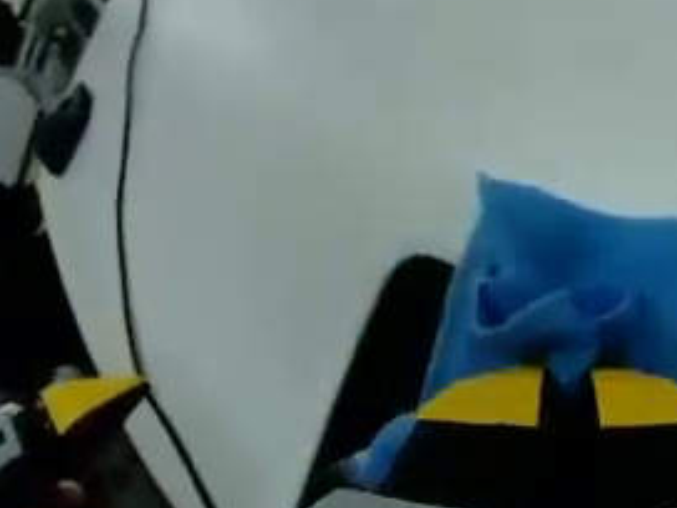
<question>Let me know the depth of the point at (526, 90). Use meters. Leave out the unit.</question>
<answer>0.156</answer>
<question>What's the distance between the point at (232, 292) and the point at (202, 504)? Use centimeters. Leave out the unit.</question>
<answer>11.7</answer>
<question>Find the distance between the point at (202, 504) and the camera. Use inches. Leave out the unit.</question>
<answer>9.9</answer>
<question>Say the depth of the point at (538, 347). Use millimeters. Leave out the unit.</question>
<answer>109</answer>
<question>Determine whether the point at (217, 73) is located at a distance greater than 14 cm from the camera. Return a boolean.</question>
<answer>true</answer>
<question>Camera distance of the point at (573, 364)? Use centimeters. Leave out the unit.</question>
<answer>10.5</answer>
